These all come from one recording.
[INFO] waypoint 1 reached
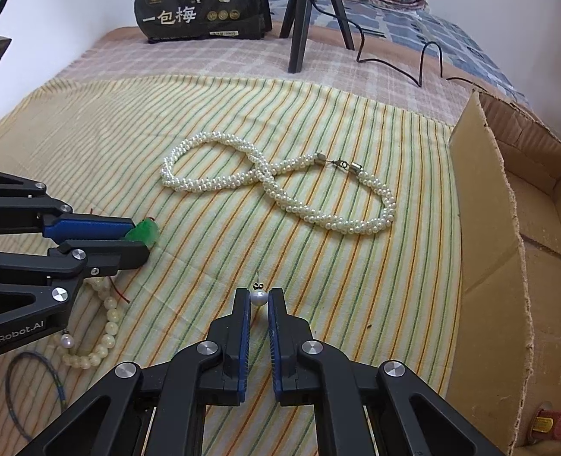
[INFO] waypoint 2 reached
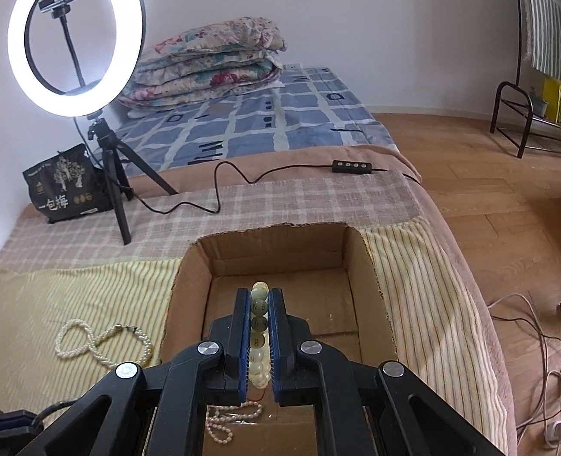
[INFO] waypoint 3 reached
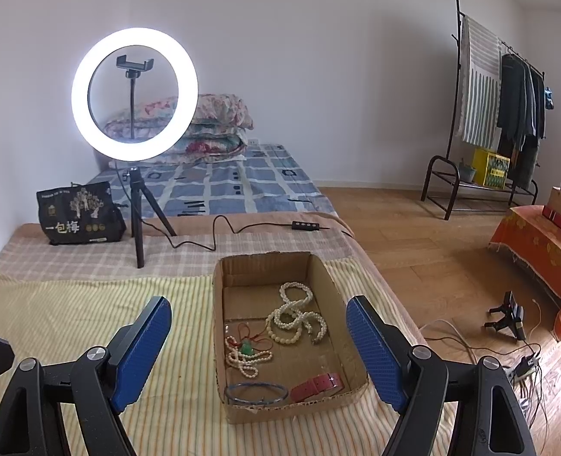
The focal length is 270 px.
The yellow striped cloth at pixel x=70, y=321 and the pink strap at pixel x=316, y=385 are 40.3 centimetres apart.
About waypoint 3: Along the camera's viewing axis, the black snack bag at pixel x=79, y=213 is 50.3 centimetres out.
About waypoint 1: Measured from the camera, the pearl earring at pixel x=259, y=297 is 12.6 centimetres away.
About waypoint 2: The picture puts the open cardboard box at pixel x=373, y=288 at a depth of 20.9 centimetres.
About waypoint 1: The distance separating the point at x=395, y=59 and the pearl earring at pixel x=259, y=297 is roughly 39.0 centimetres.
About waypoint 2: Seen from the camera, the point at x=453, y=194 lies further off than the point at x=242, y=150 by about 28.2 centimetres.
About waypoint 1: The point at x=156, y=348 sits 11.6 centimetres from the camera.
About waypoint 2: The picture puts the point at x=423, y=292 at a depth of 25.3 centimetres.
